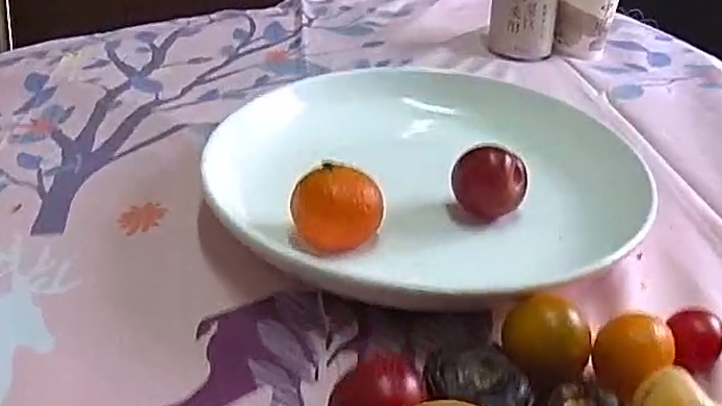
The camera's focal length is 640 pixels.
(1) Measure the white plate at x=403, y=127 to the cherry tomato at x=490, y=178, straight line. I need it in m.
Solution: about 0.128 m
(2) would the cherry tomato at x=490, y=178 be more than 0.065 m across
Solution: no
(3) What distance separates the white plate from the camera (m)?
Solution: about 0.432 m
(4) I want to know how far the cherry tomato at x=490, y=178 is from the camera. I need it in m.
Solution: about 0.329 m
